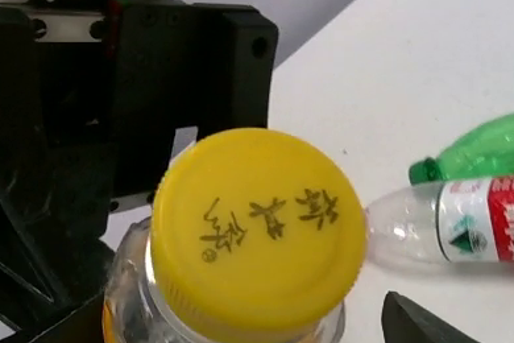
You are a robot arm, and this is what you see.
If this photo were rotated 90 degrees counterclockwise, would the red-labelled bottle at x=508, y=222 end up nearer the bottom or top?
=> Top
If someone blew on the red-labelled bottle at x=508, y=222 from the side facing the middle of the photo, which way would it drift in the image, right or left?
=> Right
